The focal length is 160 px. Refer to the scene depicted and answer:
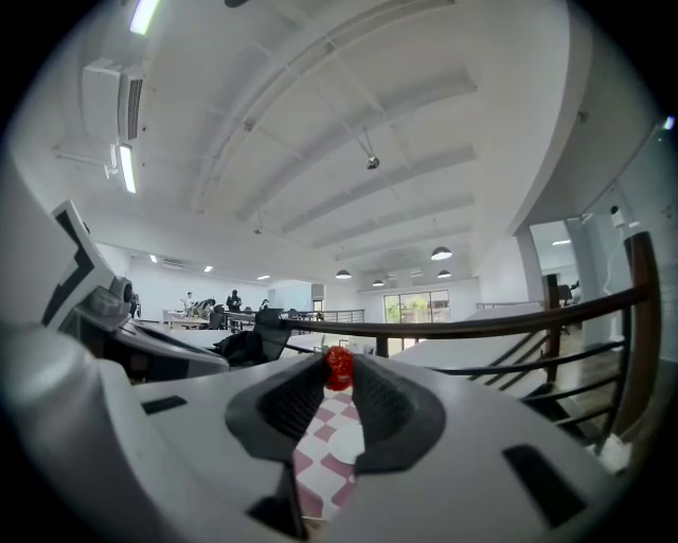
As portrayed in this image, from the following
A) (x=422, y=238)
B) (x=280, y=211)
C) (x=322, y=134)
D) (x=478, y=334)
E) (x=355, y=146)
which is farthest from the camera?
(x=422, y=238)

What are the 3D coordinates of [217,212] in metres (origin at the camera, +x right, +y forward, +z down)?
(-3.318, 3.540, -1.625)

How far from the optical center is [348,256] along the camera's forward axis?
227.90 inches

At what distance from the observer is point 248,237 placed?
451.5 cm

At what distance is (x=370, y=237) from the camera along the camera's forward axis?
5210 mm

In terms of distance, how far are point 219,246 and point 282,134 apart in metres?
3.724

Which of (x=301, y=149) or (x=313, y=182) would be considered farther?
(x=313, y=182)

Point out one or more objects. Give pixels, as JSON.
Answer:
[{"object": "strawberry", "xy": [340, 367]}]

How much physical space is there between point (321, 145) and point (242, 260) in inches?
152.17

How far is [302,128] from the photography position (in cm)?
189.4

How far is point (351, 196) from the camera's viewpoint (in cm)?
358.4

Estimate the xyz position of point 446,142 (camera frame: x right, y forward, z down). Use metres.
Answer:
(1.853, 2.043, -2.290)

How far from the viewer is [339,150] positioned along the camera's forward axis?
2.190 m

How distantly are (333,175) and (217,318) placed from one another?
3466 mm

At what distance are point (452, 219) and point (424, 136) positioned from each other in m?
2.791

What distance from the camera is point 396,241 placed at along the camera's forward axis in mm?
5247

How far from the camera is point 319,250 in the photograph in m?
5.699

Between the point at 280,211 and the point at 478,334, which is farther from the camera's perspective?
the point at 280,211
